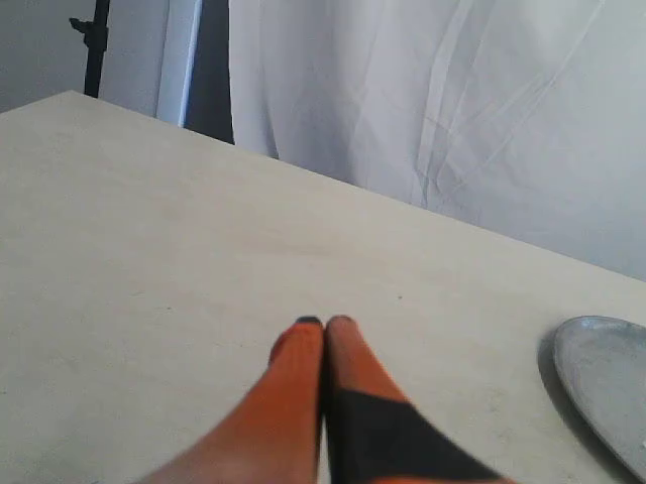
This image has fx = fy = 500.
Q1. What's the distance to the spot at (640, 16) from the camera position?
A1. 64.9 cm

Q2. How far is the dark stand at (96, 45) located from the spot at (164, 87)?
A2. 24.5 cm

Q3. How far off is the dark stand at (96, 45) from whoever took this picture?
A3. 73.6 cm

